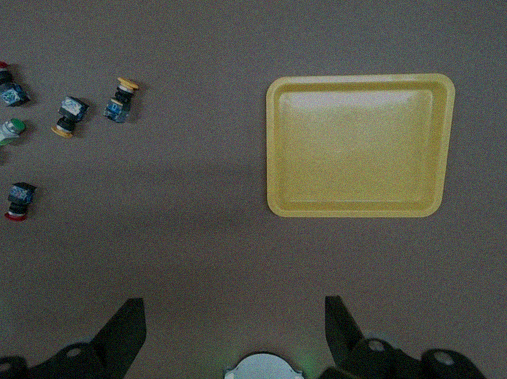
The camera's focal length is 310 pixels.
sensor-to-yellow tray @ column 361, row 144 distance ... 59 centimetres
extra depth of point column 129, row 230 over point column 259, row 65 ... 10 centimetres
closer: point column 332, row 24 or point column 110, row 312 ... point column 332, row 24
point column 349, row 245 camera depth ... 64 centimetres
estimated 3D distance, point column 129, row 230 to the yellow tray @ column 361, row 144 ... 51 centimetres
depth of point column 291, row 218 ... 63 centimetres
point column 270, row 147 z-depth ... 58 centimetres
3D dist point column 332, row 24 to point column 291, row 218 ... 37 centimetres
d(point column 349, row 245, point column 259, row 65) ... 40 centimetres
